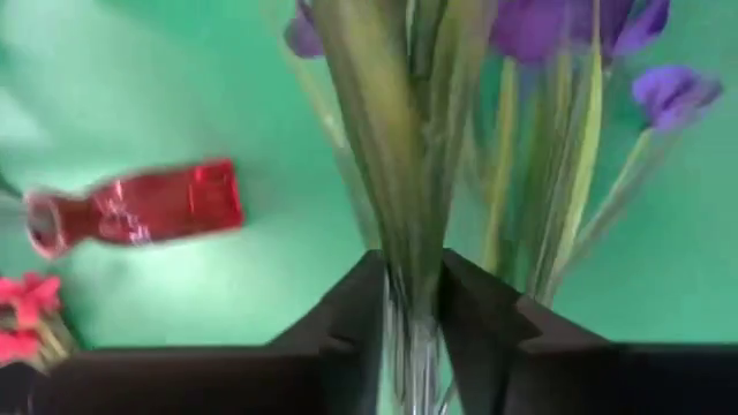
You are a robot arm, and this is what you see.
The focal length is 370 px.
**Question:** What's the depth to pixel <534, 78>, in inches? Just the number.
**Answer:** 6.3

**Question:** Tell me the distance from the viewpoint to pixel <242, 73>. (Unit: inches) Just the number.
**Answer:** 10.3

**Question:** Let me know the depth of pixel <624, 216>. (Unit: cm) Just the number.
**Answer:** 16.1

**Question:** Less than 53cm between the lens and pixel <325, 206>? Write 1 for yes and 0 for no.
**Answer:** 1

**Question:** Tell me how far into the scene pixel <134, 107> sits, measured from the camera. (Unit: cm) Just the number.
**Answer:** 32.3

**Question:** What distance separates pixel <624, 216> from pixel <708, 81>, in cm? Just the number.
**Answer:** 6.0

